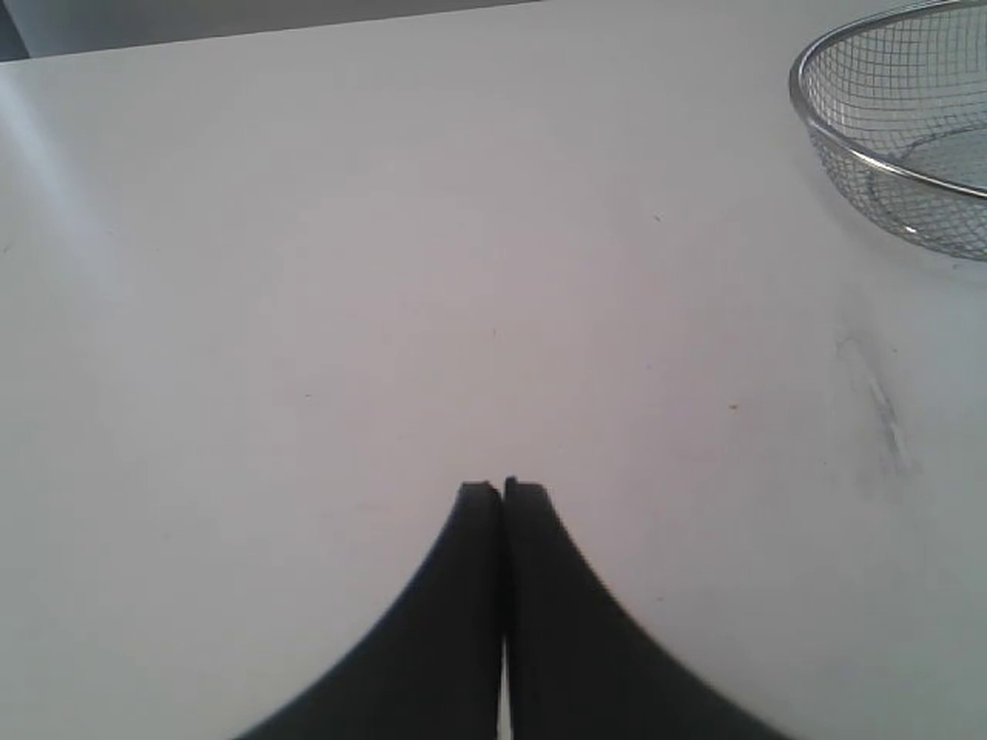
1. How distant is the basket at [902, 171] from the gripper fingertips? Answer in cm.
27.2
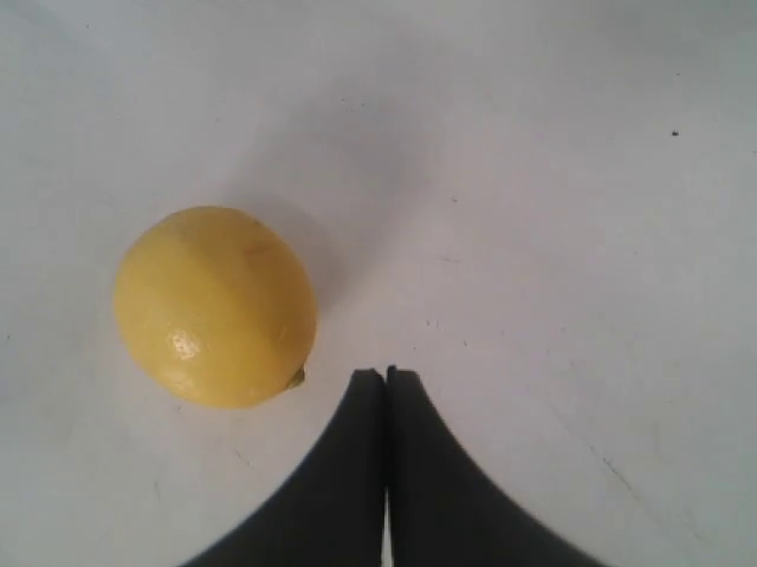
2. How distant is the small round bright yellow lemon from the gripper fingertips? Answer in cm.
6.5
